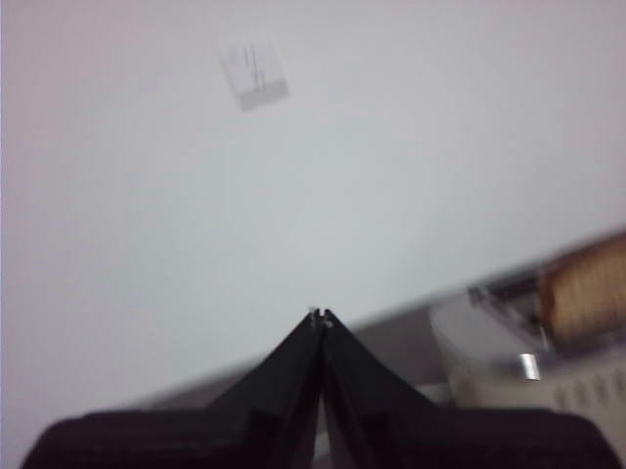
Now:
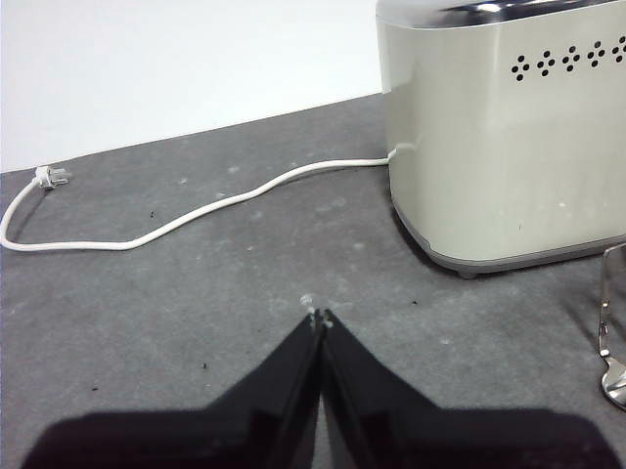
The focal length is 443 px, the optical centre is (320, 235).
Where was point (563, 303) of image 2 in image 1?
out of view
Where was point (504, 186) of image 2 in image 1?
out of view
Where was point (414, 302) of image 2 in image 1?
out of view
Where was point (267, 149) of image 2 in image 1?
hidden
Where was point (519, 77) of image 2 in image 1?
hidden
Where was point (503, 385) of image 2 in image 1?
out of view
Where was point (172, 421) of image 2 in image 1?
on the gripper
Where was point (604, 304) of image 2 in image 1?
out of view
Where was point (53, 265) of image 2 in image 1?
out of view
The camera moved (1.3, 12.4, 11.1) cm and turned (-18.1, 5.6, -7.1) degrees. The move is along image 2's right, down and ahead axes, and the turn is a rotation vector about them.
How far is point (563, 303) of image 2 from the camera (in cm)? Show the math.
In image 1: out of view, so can't triangulate
Depth by eye ≈ 28.4 cm
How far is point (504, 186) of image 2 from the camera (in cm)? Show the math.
In image 1: out of view, so can't triangulate
Depth by eye ≈ 26.4 cm
